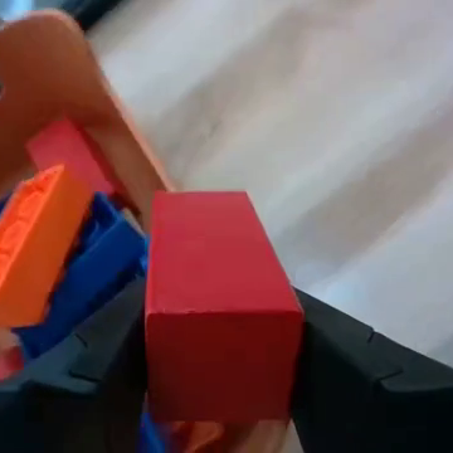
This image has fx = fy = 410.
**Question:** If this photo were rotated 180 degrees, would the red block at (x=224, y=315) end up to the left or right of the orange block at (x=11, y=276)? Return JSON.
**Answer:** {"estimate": "left"}

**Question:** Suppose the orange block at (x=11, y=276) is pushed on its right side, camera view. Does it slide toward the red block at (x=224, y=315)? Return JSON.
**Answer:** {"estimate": "no"}

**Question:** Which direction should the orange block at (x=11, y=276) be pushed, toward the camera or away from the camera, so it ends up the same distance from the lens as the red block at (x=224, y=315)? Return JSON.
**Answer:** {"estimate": "toward the camera"}

